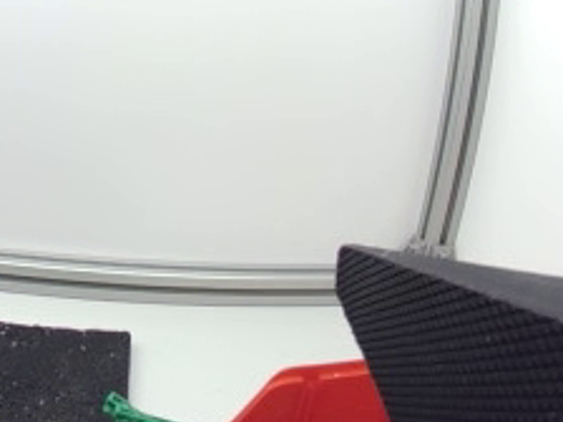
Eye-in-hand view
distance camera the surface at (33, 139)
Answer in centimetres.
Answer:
59.3 cm from the camera.
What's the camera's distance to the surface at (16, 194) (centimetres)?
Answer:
It's roughly 61.3 cm from the lens.
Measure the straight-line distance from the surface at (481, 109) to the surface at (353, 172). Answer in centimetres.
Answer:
Around 17.4 cm, point to point.
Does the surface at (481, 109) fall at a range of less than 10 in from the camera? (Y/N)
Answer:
N
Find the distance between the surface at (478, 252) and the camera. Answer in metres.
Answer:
The surface at (478, 252) sits about 0.660 m away.
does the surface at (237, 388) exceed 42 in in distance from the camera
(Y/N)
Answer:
N
